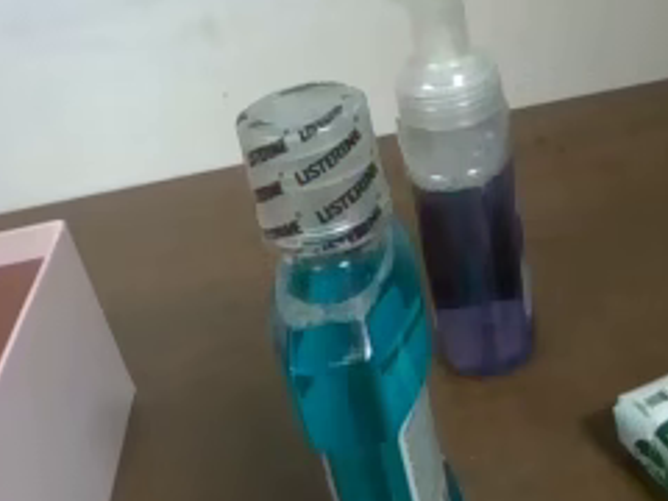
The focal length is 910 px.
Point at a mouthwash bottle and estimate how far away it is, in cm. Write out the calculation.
Pixel: (377, 438)
Opposite edges: (290, 399), (429, 372)
Span in pixels = √((429 − 290)² + (399 − 372)²) = 142 px
True span ≈ 3.5 cm
Depth = focal length × true span ÷ span in pixels = 910 × 3.5 ÷ 142 = 22.4 cm
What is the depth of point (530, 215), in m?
0.499
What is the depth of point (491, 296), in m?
0.370
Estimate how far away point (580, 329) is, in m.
0.405
